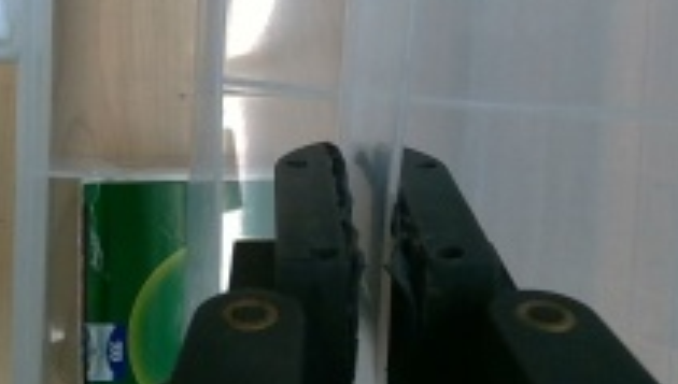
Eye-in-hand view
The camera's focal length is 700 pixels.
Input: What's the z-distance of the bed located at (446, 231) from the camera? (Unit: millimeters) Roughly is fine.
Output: not in the image
Input: How far does the camera sit from the tray located at (579, 95)? (Unit: millimeters) Roughly is fine.
Output: 219
